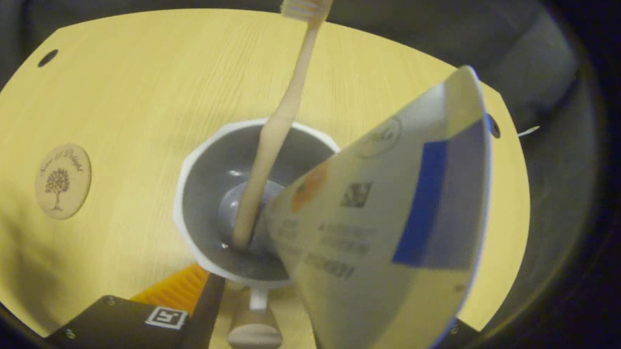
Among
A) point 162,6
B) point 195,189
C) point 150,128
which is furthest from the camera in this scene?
point 162,6

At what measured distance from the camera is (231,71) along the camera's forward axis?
0.22 meters

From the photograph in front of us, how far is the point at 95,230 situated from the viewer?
0.13 metres

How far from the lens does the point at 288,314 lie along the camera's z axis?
159 millimetres

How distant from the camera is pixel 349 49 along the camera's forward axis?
0.940 feet

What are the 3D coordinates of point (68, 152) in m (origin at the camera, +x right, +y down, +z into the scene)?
(-0.249, -0.018, 0.132)

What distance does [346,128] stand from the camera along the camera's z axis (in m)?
0.23

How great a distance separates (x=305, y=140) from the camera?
112 mm

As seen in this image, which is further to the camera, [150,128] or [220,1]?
[220,1]

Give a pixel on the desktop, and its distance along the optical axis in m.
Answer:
[125, 86], 0.179 m

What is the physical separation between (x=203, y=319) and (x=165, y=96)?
0.23 meters

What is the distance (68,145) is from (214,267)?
0.789 feet

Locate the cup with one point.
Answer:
(210,187)

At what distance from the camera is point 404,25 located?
313mm

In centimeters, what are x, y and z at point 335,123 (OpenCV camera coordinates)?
(2.8, -5.9, 23.1)

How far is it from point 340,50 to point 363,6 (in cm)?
14.6

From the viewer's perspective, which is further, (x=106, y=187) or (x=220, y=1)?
(x=220, y=1)

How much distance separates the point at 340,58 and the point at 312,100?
105mm

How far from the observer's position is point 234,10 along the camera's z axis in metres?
0.27
